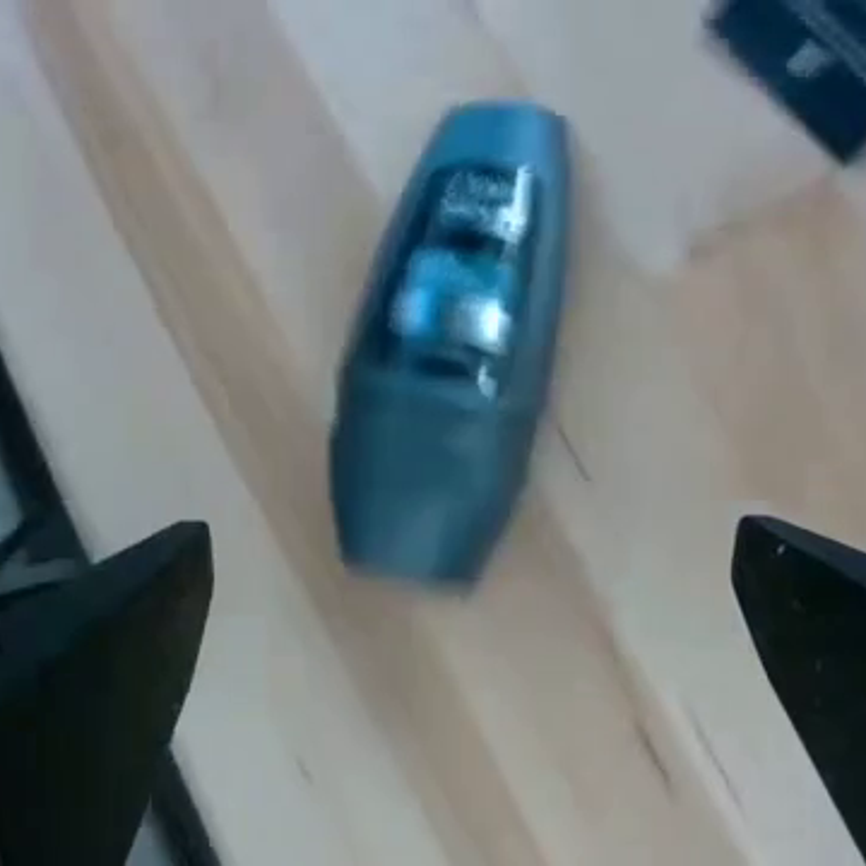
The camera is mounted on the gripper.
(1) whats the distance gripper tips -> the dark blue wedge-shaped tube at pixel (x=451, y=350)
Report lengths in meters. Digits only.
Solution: 0.062
